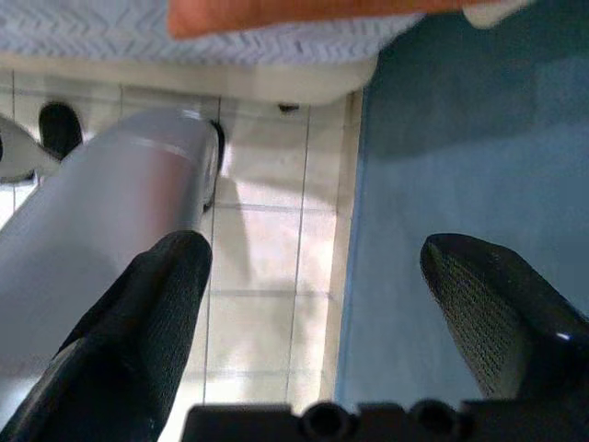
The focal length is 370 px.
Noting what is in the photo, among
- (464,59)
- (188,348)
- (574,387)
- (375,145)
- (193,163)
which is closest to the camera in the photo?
(574,387)

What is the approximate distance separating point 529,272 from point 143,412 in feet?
0.258

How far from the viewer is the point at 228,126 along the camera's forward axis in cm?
69.8

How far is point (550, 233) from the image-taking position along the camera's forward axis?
0.325m

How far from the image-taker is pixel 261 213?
0.750 meters

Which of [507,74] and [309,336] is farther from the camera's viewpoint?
[309,336]

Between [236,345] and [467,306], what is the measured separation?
76.9 centimetres

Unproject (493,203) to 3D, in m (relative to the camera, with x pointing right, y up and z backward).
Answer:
(0.206, 0.016, -0.387)

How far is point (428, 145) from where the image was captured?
0.494 meters

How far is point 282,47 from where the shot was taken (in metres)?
0.424

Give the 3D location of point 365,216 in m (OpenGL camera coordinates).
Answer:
(0.126, 0.004, -0.669)

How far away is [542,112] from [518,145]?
0.036 meters

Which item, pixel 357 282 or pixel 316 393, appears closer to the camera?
pixel 357 282

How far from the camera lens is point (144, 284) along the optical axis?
0.235ft

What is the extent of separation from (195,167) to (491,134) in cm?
31.3

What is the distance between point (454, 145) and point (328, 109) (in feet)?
1.133

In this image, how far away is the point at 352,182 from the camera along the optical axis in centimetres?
70.3

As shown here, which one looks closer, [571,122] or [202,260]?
[202,260]

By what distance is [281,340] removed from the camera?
81.5 cm

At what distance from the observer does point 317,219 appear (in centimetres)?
78.3

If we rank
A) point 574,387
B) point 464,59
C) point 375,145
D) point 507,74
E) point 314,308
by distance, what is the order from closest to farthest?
point 574,387 < point 507,74 < point 464,59 < point 375,145 < point 314,308

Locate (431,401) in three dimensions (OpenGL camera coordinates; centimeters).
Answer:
(2.1, -2.8, -5.8)

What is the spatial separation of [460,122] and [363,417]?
0.441 metres
